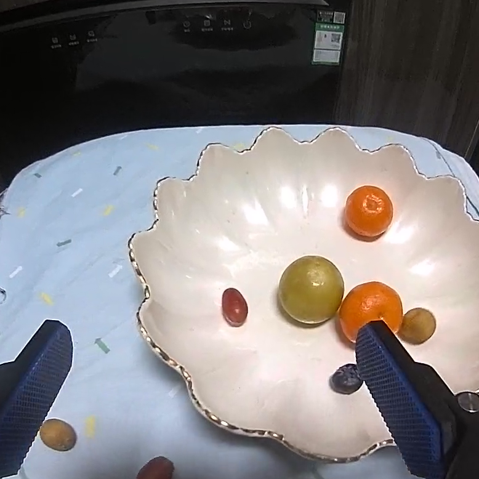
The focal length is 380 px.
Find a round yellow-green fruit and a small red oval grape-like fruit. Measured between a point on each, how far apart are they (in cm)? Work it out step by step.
Round yellow-green fruit: pixel (311, 285), depth ≈ 24.6 cm
Small red oval grape-like fruit: pixel (233, 302), depth ≈ 26.8 cm
Offset across the image ≈ 5.3 cm
Depth offset = 26.8 − 24.6 = 2.2 cm
Straight-line distance = √(offset across the image² + depth offset²) = √(5.3² + 2.2²) = 5.7 cm
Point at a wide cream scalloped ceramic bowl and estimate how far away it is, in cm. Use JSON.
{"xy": [260, 208], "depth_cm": 33.8}
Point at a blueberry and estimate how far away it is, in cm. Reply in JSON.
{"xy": [346, 380], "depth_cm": 22.1}
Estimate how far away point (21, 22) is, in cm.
42.9
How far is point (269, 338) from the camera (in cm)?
26.0
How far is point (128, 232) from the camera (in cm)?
34.4
